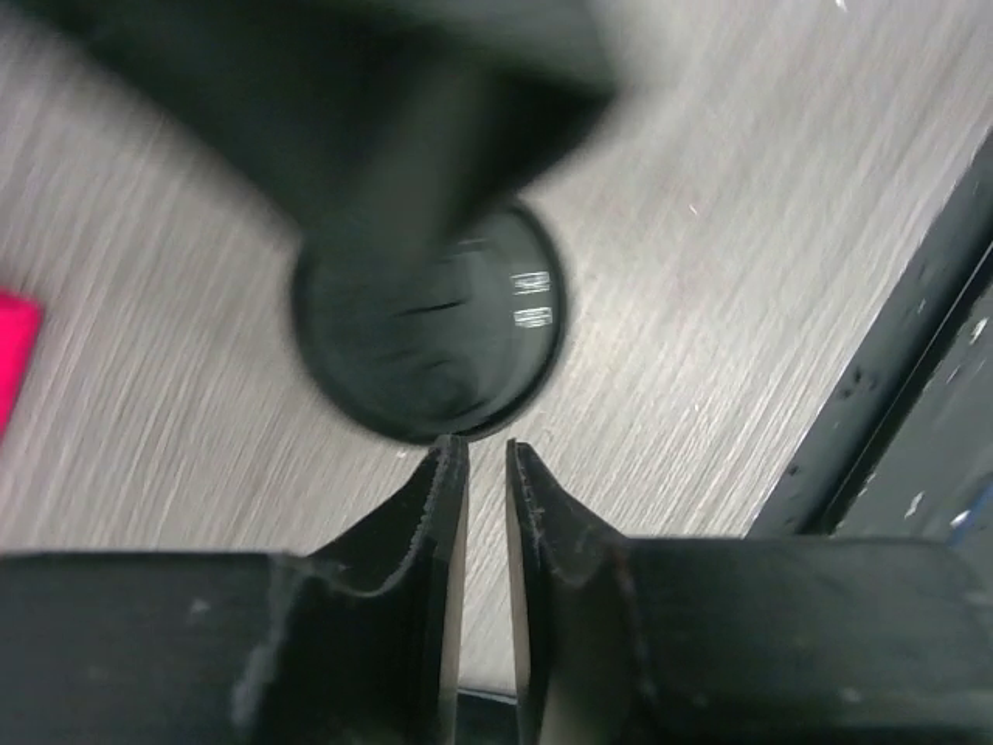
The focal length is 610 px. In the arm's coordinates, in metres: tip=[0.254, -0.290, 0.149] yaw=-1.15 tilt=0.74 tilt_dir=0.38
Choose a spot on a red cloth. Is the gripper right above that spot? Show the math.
Red cloth: at (19, 311)
Spot straight below the gripper: (481, 421)
Offset right in the image: about -0.190 m
Offset up in the image: about 0.030 m
Image right, in the arm's axes = (cos(yaw), sin(yaw)) = (cos(-1.15), sin(-1.15)) = (0.408, -0.913)
Image up, in the arm's axes = (-sin(yaw), cos(yaw)) = (0.913, 0.408)
Move = offset right * image right + offset up * image up = -0.190 * (0.408, -0.913) + 0.030 * (0.913, 0.408) = (-0.050, 0.186) m
New position = tip + move = (0.254, -0.290) + (-0.050, 0.186) = (0.204, -0.104) m
Length of the move = sqrt((-0.050)^2 + 0.186^2) = 0.193 m
Lined up (within 0.02 m)? 0.193 >= 0.02, so no
